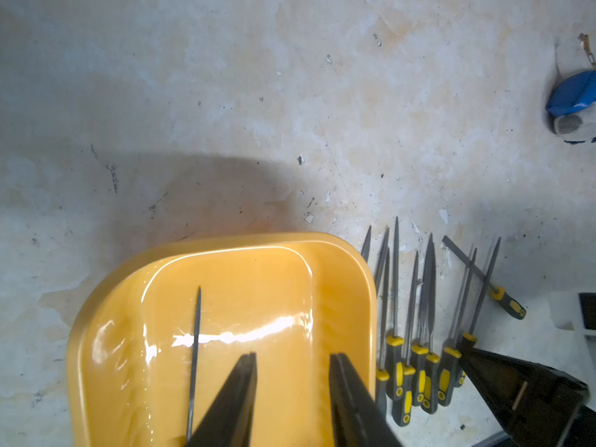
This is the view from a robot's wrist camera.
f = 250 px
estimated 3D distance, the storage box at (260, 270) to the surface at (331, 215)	7.7 cm
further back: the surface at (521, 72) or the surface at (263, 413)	The surface at (521, 72)
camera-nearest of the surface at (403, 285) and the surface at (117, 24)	The surface at (117, 24)
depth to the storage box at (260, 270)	20.3 cm
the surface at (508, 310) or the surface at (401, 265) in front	The surface at (401, 265)
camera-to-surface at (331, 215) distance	22.4 cm
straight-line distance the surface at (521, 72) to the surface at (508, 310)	28.0 cm
